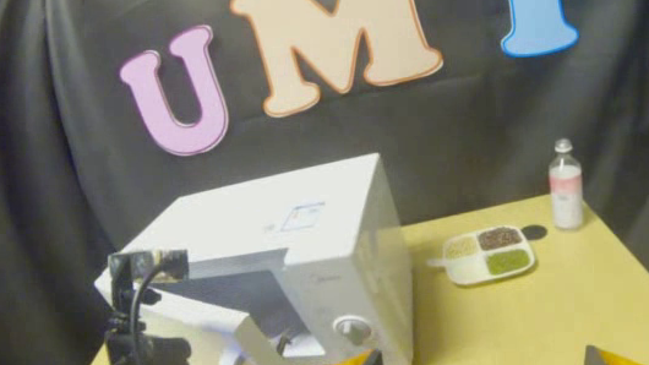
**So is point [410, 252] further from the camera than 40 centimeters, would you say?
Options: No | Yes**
Yes

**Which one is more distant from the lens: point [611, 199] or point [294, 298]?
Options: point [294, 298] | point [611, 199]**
point [611, 199]

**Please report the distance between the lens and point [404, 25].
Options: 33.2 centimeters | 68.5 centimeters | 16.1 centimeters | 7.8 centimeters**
68.5 centimeters

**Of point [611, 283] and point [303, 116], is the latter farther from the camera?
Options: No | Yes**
Yes

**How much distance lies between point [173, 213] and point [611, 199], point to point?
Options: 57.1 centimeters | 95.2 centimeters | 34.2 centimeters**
95.2 centimeters

